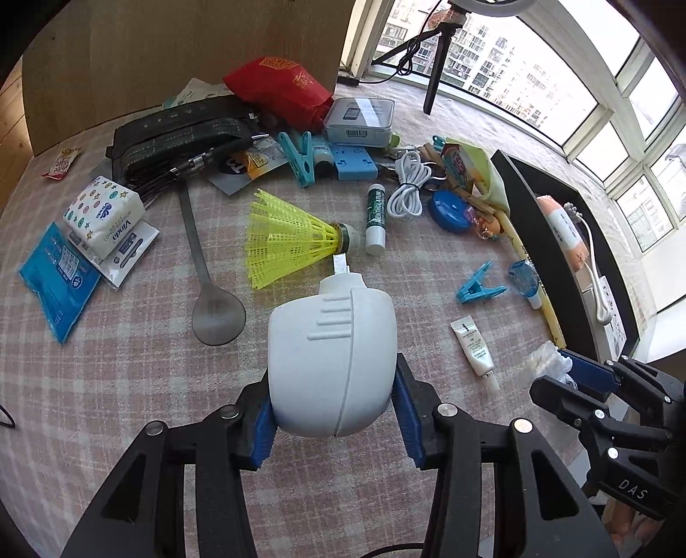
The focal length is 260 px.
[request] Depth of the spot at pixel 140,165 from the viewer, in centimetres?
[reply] Estimated at 15.7cm.
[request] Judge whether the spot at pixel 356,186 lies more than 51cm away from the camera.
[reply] No
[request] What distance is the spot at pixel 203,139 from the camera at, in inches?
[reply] The camera is 7.0in from the spot at pixel 203,139.
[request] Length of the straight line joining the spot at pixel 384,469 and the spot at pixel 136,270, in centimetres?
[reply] Somewhere around 22.4cm.
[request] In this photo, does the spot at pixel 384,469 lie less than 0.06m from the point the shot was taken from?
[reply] No
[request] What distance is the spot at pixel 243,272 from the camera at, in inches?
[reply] Roughly 6.9in from the viewpoint.
